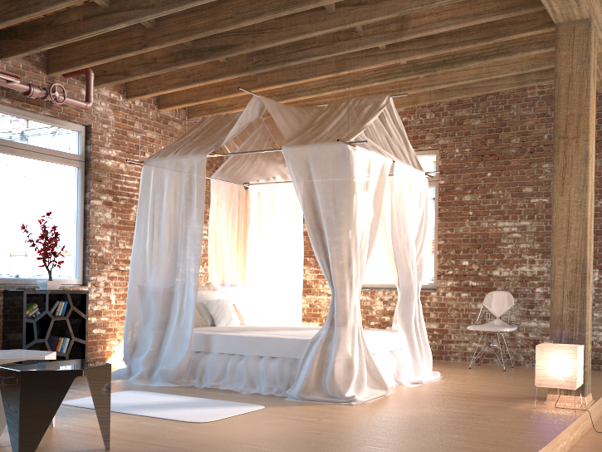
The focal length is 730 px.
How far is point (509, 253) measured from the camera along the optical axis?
8.81 m

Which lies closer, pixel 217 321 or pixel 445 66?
pixel 217 321

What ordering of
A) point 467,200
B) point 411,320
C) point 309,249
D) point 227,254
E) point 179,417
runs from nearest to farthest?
point 179,417 → point 411,320 → point 227,254 → point 467,200 → point 309,249

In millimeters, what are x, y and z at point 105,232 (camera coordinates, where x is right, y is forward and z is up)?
(-2245, 8440, -75)

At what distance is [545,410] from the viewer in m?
5.58

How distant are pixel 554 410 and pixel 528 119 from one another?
4275mm

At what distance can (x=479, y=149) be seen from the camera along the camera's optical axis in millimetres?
9093

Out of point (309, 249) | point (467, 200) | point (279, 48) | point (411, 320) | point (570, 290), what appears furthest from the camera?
point (309, 249)

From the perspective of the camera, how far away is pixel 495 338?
8799 mm

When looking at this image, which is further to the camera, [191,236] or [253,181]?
[253,181]

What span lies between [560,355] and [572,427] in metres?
0.68

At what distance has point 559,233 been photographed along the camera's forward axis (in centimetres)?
601

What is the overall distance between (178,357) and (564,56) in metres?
4.16

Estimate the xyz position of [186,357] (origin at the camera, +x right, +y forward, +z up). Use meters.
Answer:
(-1.03, 6.51, -1.18)

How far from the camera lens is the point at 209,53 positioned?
7485 millimetres

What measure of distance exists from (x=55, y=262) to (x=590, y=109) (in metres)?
5.49

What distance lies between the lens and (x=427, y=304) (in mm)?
9262

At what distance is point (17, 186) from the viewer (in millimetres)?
7516

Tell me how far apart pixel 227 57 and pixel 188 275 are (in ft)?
7.47

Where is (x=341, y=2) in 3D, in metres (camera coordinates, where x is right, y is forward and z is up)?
(0.36, 6.78, 2.01)

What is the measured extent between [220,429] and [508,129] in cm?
578

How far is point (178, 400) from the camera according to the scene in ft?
18.7

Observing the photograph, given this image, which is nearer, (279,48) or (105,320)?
(279,48)
